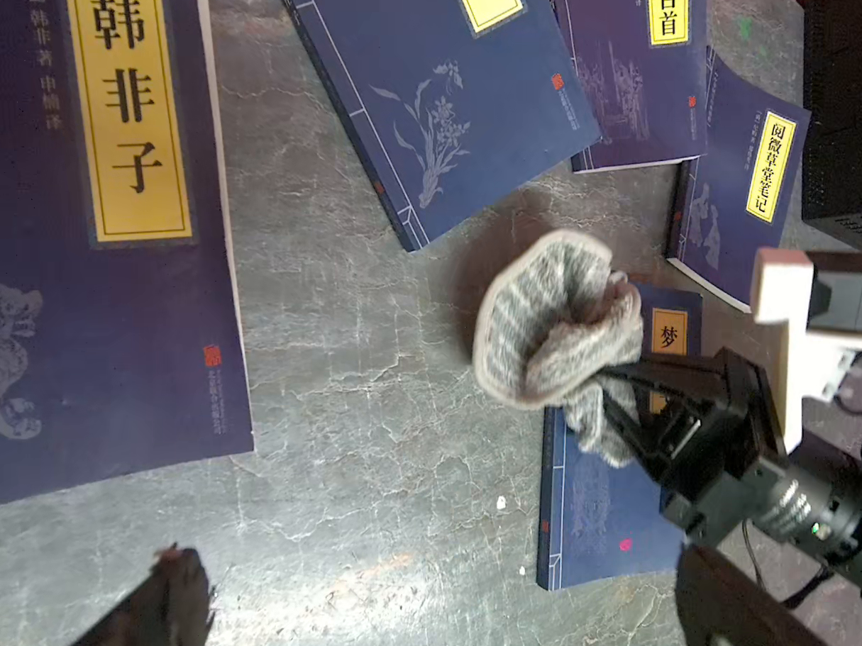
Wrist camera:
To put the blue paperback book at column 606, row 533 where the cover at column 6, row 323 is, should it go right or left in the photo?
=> left
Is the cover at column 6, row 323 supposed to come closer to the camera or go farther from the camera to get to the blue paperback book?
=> farther
